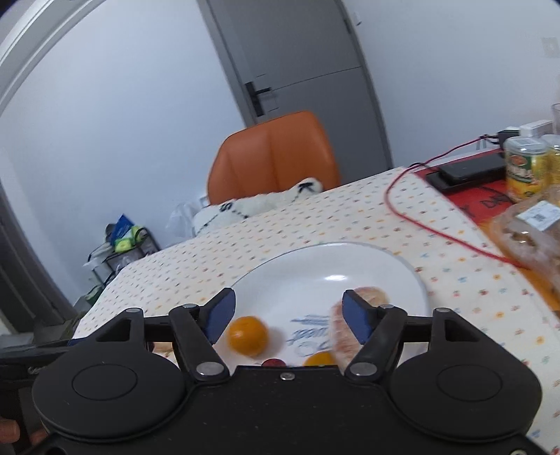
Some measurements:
Which sits closer to the camera, the surface at 163,269 or the surface at 127,114, in this frame?
the surface at 163,269
Which sits closer to the camera, the surface at 379,25 or the surface at 417,240, in this frame?
the surface at 417,240
Which sits closer to the camera, the surface at 330,131 or the surface at 441,222, in this frame?
the surface at 441,222
Please report the distance between the lens and the surface at 340,284. Answer in mm.
~267 millimeters
The surface at 127,114 from the surface at 163,269, distance? Answer in mm.
~1572 millimeters
